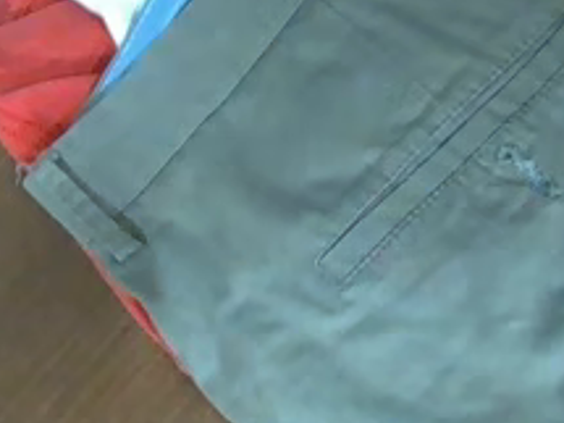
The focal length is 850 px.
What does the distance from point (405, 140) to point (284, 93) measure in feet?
0.157

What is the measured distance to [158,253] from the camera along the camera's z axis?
31.2 cm

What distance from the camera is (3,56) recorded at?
35.6cm

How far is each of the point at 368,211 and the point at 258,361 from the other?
0.202ft

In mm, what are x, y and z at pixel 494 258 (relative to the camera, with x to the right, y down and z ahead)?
(69, 15, 267)

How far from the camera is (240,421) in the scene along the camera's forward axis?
0.290 meters

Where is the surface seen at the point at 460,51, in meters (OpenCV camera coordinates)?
(0.061, -0.054, 0.284)

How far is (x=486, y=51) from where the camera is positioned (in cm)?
28.1

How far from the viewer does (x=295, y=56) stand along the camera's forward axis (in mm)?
304

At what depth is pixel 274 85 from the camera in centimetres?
30.5

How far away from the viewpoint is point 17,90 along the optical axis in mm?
351

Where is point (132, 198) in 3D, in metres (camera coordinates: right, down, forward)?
(-0.053, -0.005, 0.320)

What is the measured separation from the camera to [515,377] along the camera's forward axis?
0.258 meters

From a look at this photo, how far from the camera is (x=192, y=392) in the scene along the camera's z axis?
1.068ft
